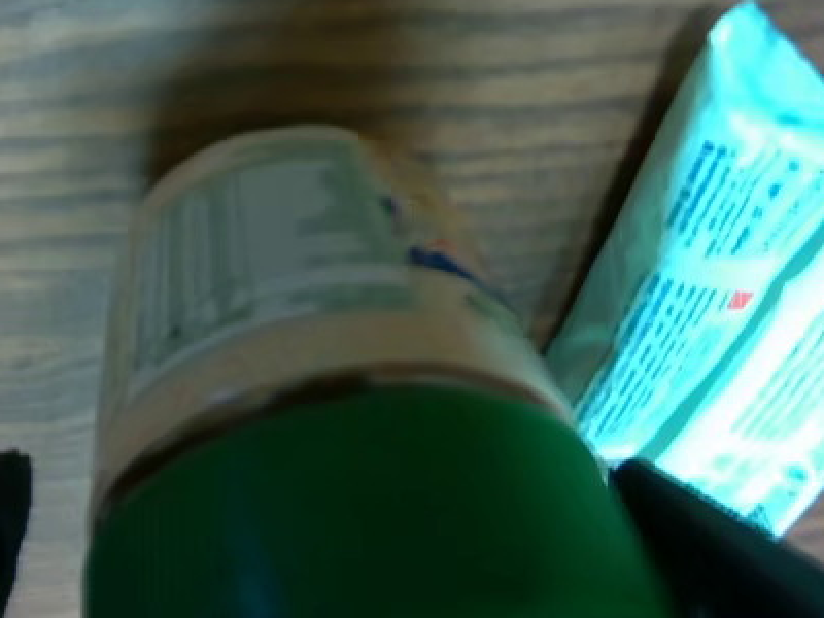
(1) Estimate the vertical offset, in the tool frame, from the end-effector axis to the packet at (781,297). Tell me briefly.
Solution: About 0.9 centimeters up.
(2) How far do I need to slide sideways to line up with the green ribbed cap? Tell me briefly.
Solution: For the green ribbed cap: 0.8 centimeters to the right.
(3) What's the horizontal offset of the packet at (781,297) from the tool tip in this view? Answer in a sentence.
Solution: It's 8.9 centimeters to the right.
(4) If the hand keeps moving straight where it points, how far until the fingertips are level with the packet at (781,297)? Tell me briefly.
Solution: 4.0 centimeters or so.
